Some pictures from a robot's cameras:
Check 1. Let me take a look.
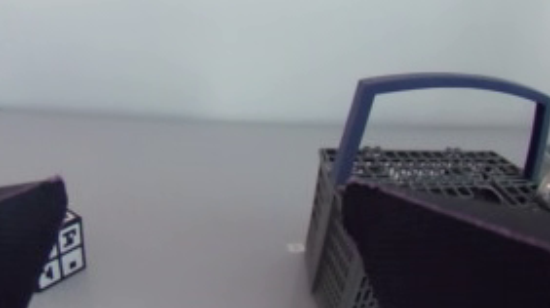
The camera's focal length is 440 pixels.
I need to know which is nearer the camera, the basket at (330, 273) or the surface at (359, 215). It looks like the surface at (359, 215) is nearer.
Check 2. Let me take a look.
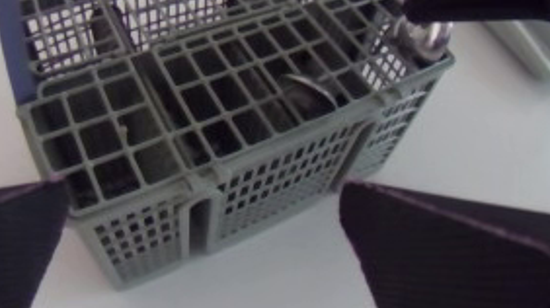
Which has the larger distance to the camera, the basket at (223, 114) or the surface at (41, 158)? The basket at (223, 114).
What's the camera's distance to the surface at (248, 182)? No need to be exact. That's 204 millimetres.
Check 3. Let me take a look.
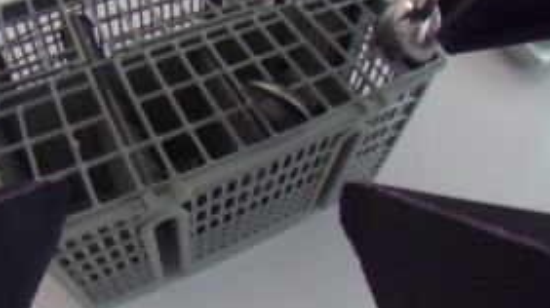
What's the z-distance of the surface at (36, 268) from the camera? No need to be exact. That's 87 millimetres.
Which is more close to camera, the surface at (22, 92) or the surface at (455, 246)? The surface at (455, 246) is nearer.
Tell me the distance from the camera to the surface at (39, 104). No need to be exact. The depth is 164 millimetres.
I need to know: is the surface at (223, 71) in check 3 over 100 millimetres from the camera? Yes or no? yes
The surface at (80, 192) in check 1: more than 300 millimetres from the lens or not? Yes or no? yes
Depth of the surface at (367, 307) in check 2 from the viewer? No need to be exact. Around 273 millimetres.
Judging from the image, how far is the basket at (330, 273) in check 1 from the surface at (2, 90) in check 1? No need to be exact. The distance is about 691 millimetres.
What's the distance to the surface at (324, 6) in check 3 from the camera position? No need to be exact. Approximately 224 millimetres.
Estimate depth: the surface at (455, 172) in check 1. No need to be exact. That's 409 millimetres.
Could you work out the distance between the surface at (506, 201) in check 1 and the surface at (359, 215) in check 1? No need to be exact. Estimated: 311 millimetres.
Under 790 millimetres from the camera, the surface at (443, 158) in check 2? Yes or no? yes
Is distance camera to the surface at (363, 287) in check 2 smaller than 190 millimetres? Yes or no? no
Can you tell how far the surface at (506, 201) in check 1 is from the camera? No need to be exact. 353 millimetres or so.
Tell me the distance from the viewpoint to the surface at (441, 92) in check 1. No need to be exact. 893 millimetres, roughly.
